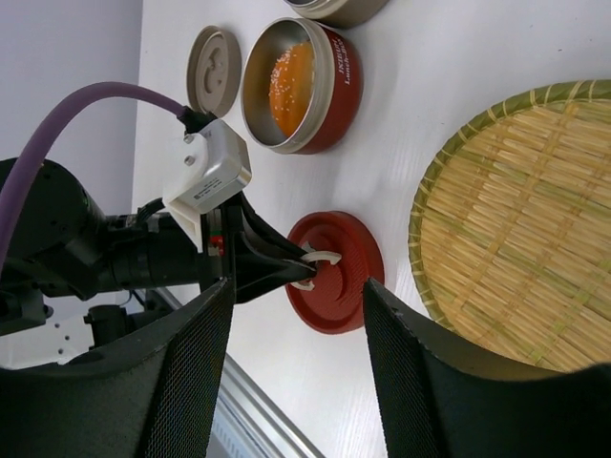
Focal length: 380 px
[request] Please report the left/right offset of the bun from the gripper. In centimeters, please.
[reply] 0.7 cm to the left.
[request] I want to know how far the red lid at (331, 307) is from the camera. In centimeters, please.
[reply] 34.7 cm.
[request] How far do I shift left or right to line up with the red lid at (331, 307)? In centimeters, please.
[reply] 2.8 cm to the right.
[request] Euclidean distance, fingertips → the grey round lid at (215, 57)? In centimeters, please.
[reply] 44.9 cm.
[request] From where this photo was taken, how far away is the bun? In centimeters, please.
[reply] 31.3 cm.
